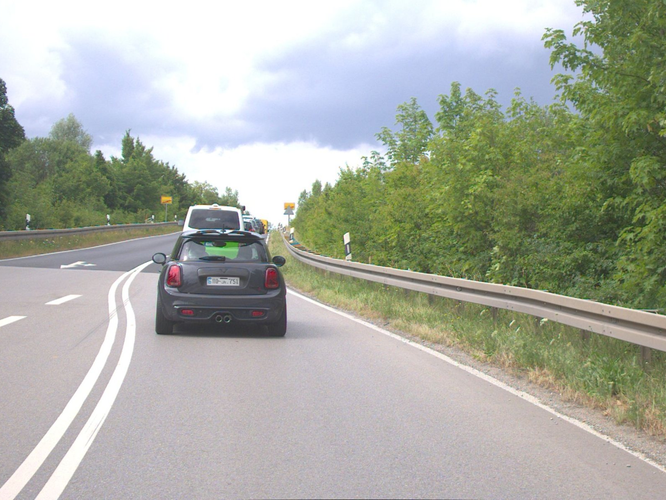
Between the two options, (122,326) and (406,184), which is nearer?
(122,326)

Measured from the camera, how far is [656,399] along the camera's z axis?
1168cm

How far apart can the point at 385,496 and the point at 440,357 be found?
861cm

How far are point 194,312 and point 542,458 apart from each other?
9274mm

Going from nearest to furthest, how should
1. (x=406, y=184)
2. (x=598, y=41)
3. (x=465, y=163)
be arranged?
(x=598, y=41), (x=465, y=163), (x=406, y=184)

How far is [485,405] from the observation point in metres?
12.1

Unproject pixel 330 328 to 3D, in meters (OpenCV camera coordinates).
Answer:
(-0.04, 1.13, 20.54)

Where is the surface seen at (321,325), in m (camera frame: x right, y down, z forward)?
(-0.18, 1.12, 21.35)

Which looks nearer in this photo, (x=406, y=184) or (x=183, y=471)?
(x=183, y=471)

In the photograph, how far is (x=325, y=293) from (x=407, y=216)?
5.03 metres

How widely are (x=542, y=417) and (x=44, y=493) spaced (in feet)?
15.7

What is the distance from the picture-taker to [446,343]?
59.9 feet

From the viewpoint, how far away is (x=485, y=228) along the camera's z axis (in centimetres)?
2646

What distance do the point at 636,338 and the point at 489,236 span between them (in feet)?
43.1

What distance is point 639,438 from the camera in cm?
1027

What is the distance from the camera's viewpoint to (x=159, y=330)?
19.3m

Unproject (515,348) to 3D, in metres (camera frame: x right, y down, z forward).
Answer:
(2.14, 1.14, 16.68)

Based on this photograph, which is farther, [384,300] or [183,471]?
[384,300]

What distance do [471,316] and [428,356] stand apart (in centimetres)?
374

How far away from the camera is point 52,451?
950cm

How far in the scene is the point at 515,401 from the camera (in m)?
12.5

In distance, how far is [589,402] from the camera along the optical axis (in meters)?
12.2

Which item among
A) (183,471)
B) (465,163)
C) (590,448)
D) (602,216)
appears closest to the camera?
(183,471)
